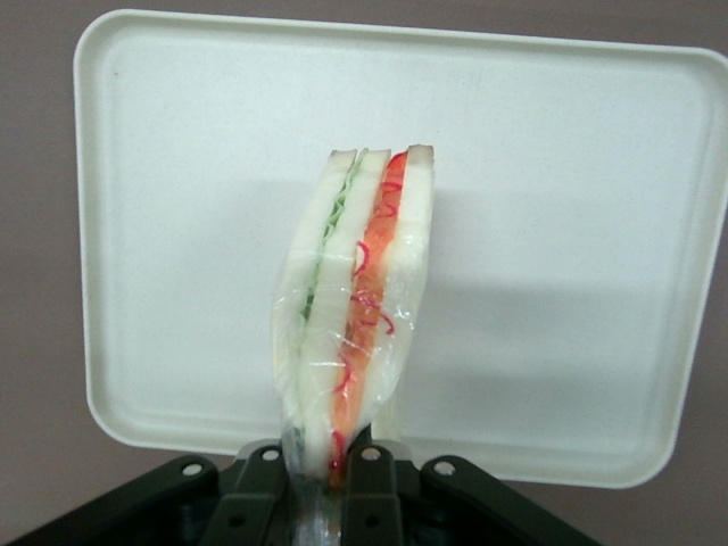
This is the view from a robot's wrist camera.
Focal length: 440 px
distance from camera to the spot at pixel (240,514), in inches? Roughly 3.5in.
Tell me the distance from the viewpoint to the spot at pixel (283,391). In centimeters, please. The depth is 13.0cm.
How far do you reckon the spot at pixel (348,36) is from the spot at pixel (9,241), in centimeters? Looks like 25.0cm.
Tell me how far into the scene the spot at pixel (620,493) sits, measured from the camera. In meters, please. It's roughly 0.293m from the lens.
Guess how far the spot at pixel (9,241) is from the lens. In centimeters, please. 28.3cm.
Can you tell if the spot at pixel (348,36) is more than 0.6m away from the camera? No.
